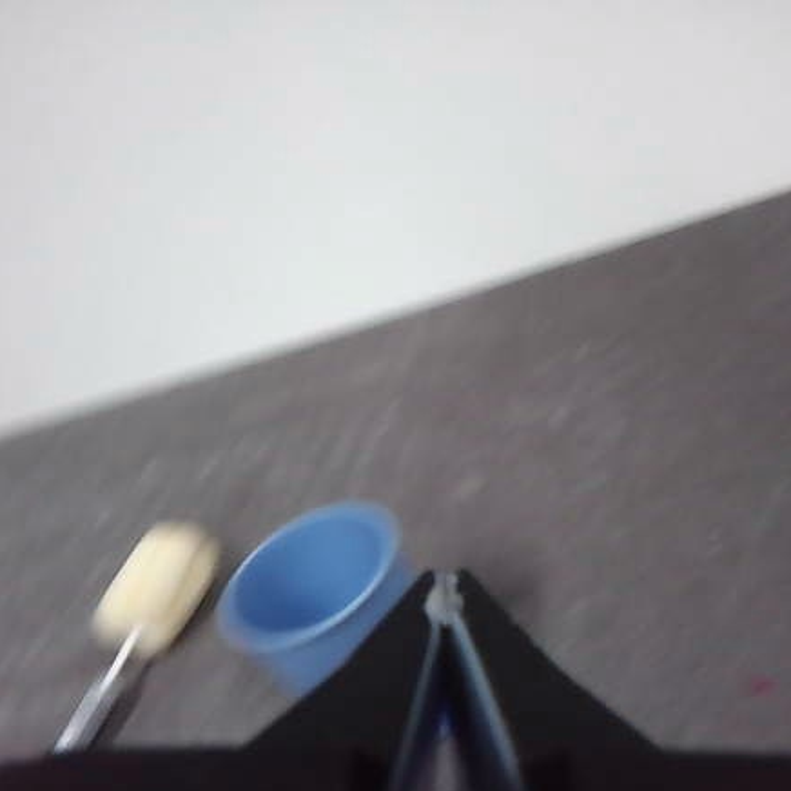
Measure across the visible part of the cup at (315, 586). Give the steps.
Real span ~ 8.4 cm
Endpoints: (254, 655), (385, 510)
Span in pixels = sqrt((385 - 254)**2 + (655 - 510)**2) = 195 px
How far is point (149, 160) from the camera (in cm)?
78.5
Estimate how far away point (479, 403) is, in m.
0.627
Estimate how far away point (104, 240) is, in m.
0.843
